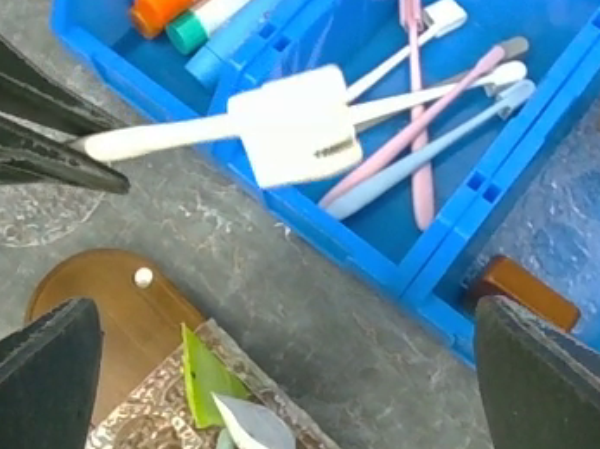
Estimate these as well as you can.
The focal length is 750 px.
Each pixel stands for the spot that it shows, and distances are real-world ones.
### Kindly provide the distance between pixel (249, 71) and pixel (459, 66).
about 195 mm

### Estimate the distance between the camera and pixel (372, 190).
about 516 mm

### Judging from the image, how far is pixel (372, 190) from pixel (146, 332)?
about 179 mm

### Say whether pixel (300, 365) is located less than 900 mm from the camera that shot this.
yes

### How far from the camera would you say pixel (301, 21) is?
about 455 mm

